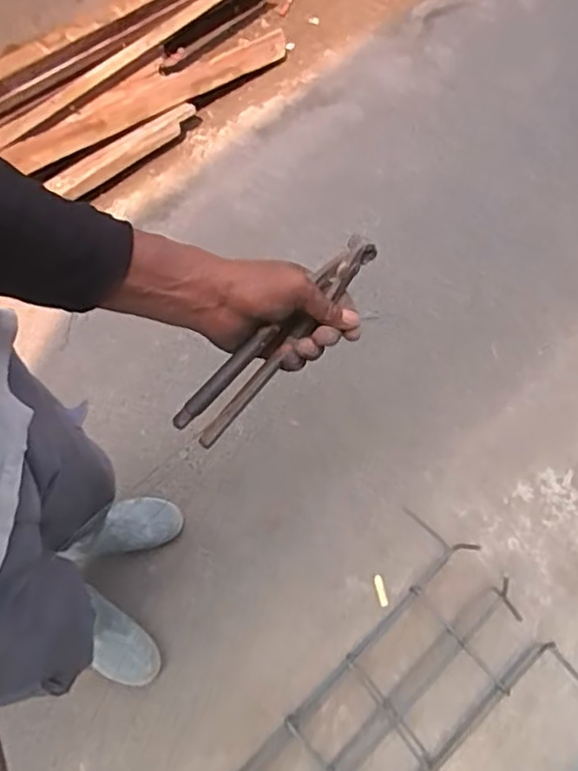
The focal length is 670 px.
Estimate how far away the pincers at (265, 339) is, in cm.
55.5
